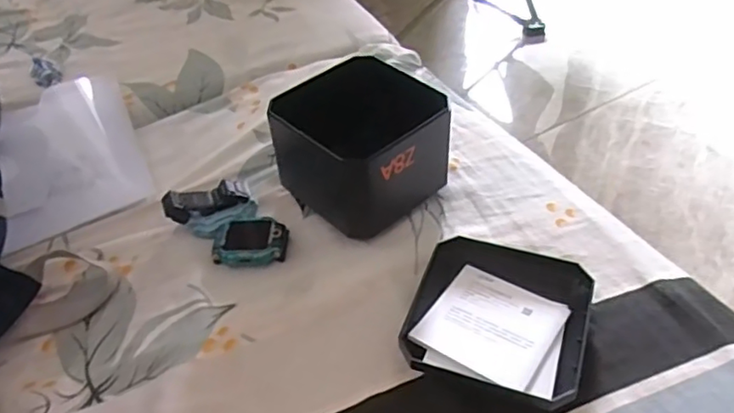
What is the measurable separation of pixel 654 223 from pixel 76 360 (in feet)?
2.922

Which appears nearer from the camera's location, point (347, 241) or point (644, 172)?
point (347, 241)

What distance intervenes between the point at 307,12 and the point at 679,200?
0.693 meters

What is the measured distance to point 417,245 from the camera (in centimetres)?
44.6

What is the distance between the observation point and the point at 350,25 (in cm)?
72.2

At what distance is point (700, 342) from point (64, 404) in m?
0.398

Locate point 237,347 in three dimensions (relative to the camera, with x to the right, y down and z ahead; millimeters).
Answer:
(-85, 92, 402)

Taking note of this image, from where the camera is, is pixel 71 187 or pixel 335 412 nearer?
pixel 335 412

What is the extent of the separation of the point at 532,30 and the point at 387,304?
1188 millimetres

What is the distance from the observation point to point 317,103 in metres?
0.475

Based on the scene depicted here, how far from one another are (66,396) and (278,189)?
213mm

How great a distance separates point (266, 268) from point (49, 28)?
0.515 meters

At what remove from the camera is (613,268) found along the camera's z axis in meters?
0.428

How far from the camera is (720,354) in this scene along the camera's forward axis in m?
0.375

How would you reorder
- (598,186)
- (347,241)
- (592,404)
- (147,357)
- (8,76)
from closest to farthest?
(592,404) → (147,357) → (347,241) → (8,76) → (598,186)

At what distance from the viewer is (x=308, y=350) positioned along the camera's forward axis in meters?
0.397

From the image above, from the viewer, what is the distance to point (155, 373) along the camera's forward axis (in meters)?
0.391

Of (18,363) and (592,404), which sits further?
(18,363)

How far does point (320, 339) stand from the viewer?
402mm

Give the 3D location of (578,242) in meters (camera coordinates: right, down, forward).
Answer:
(0.155, 0.026, 0.449)

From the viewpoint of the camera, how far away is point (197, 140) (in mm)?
563

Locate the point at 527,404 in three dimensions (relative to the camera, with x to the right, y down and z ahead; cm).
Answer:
(9.1, 11.2, 34.7)

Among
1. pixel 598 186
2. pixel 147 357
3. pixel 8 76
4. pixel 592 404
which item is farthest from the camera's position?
pixel 598 186
